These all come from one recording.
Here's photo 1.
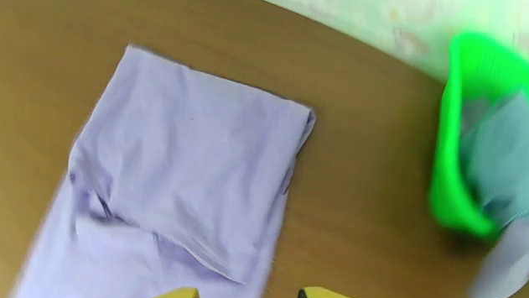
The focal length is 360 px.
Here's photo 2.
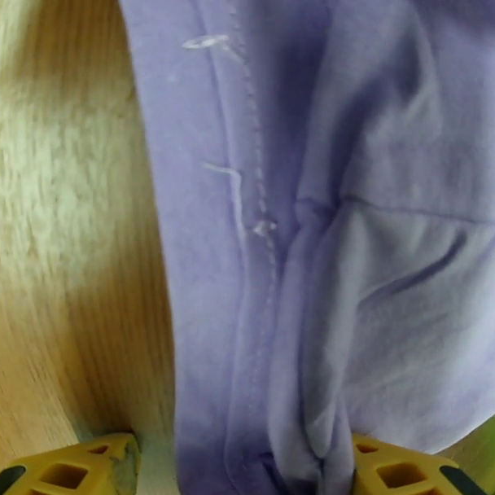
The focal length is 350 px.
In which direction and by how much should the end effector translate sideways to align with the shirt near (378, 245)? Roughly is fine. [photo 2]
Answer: 3 cm right
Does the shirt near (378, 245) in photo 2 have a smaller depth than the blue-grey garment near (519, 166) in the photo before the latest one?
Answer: yes
